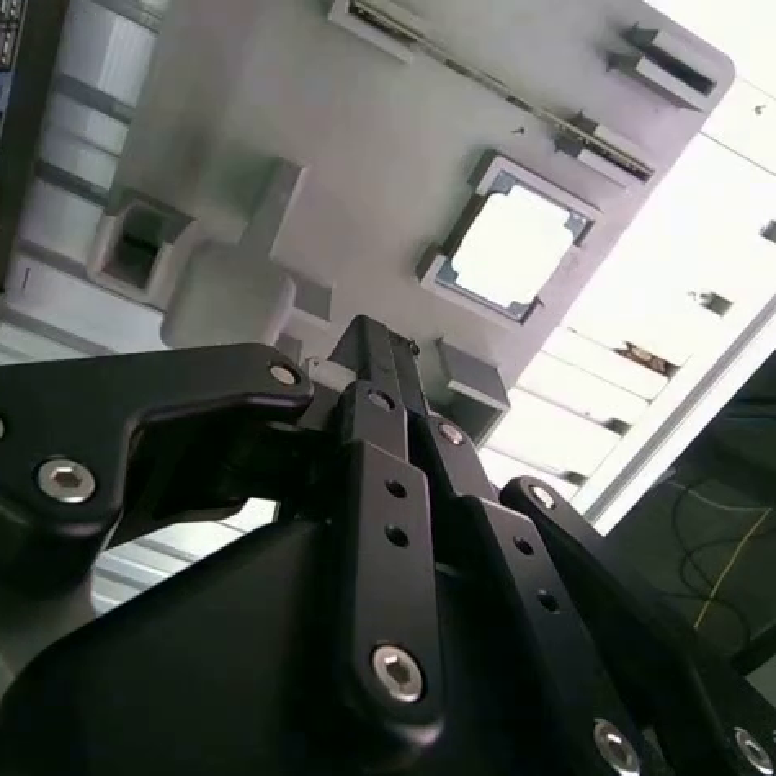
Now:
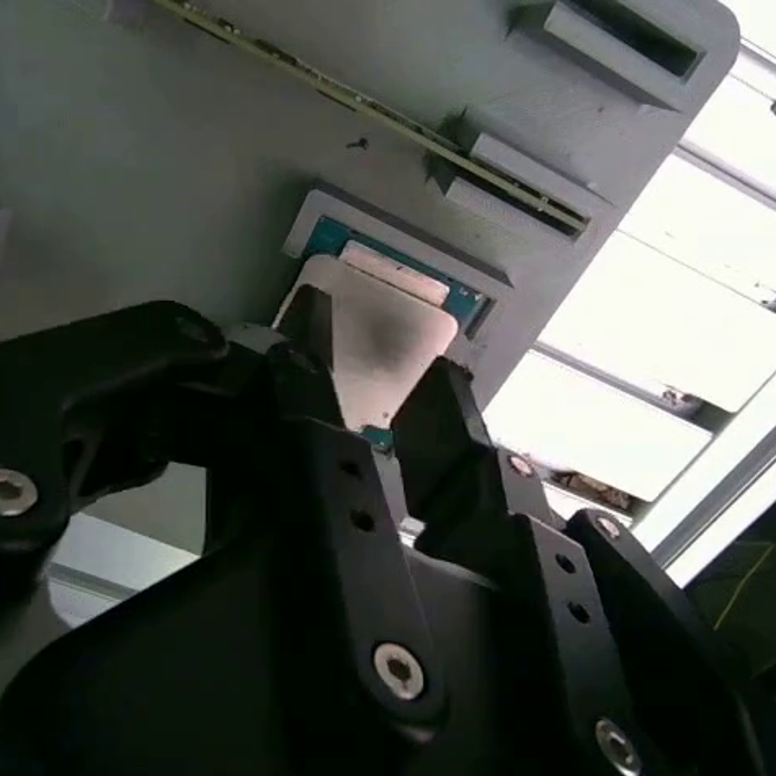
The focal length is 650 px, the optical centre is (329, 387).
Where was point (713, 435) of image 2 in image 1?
[720, 317]
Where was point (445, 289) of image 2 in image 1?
[566, 214]
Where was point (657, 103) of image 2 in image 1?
[690, 107]
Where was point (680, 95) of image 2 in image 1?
[703, 103]
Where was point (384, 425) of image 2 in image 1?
[523, 300]
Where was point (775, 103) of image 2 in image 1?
[757, 107]
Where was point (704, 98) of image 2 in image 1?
[715, 105]
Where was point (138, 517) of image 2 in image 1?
hidden
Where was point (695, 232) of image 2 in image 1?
[709, 184]
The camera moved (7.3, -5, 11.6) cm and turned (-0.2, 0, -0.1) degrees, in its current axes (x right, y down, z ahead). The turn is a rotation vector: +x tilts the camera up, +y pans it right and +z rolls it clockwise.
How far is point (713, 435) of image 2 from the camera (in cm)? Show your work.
Match in image 1: (720, 317)
Lens distortion: small
With the camera's turn undone = (720, 317) rotated by (0.2, 0, 0.1) degrees = (720, 315)
Shift in y = 315 - 435 = -120 px
Pixels from centre = 315 - 387 = -72 px
Depth = (focal length * move down - pixels from centre * move ahead) / shift = (650 * (-5) - (-72) * 11.6) / (-120) = (-3250 - (-835.2)) / (-120) = -2414.8 / (-120) = 20.1 cm
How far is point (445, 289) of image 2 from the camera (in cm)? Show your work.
Match in image 1: (566, 214)
Lens distortion: small
With the camera's turn undone = (566, 214) rotated by (0.2, 0, 0.1) degrees = (567, 212)
Shift in x = 567 - 445 = 122 px
Pixels from centre = 567 - 329 = 238 px
Depth = (focal length * move right - pixels from centre * move ahead) / shift = (650 * 7.3 - 238 * 11.6) / 122 = (4745 - 2760.8) / 122 = 1984.2 / 122 = 16.3 cm
